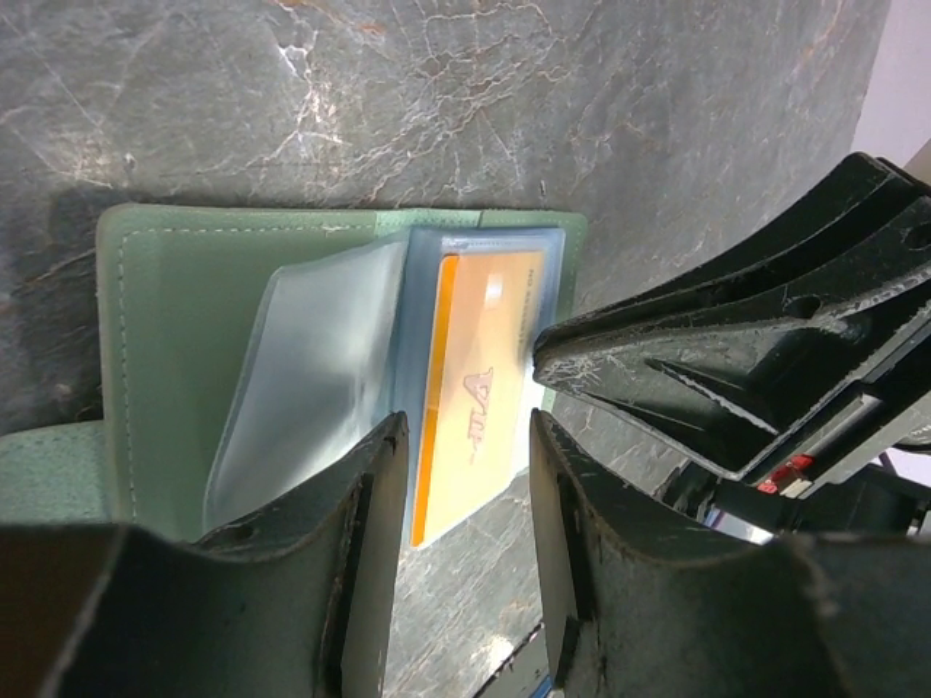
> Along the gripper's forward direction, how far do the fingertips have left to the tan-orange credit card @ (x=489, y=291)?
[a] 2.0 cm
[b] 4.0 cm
b
